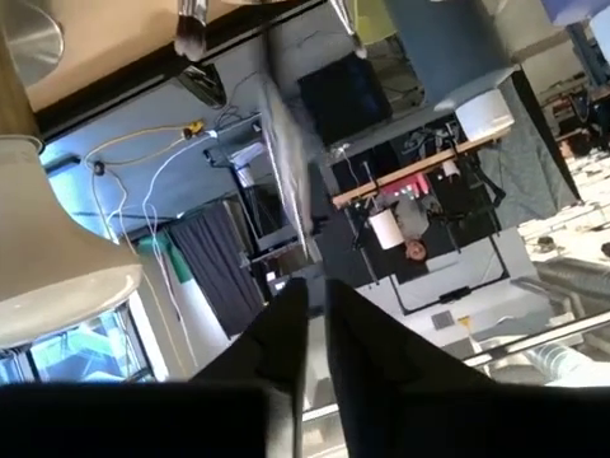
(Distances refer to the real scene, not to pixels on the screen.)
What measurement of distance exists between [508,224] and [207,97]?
351.3 cm

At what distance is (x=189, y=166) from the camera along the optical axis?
3356 mm

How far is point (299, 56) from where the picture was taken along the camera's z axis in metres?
2.37

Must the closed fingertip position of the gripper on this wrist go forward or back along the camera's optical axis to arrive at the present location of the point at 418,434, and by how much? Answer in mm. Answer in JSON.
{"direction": "back", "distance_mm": 54}

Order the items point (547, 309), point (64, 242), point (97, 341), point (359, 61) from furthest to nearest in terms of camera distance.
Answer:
point (97, 341) > point (547, 309) > point (359, 61) > point (64, 242)

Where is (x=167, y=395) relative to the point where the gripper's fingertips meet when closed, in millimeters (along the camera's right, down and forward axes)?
(-15, -4, -76)

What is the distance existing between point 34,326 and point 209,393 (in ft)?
0.66

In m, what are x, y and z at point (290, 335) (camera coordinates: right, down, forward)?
(-0.003, 0.019, 0.072)

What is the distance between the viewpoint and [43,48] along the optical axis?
0.24 m

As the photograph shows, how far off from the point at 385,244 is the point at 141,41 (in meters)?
2.75

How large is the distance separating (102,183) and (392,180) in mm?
2069

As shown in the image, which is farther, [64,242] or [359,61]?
[359,61]

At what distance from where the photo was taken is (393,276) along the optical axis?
10.723ft

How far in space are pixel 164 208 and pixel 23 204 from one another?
14.136 feet

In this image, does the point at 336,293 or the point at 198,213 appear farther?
the point at 198,213

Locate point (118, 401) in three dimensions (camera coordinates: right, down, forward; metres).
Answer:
(-0.015, 0.014, 0.033)

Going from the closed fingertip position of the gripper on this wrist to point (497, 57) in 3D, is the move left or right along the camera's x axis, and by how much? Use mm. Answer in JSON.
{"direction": "right", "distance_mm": 105}

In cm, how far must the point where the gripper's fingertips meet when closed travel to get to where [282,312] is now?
2.9

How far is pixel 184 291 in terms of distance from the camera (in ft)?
15.84

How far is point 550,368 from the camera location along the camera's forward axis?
3142 millimetres

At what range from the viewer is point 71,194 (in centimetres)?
289.5

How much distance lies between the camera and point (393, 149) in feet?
9.48

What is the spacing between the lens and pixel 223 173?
12.782 feet

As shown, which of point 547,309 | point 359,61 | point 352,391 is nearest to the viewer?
point 352,391

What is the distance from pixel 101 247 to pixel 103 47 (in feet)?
0.54

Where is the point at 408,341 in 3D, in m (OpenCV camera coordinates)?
(0.018, 0.019, 0.072)

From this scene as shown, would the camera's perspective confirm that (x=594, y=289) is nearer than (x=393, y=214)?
No
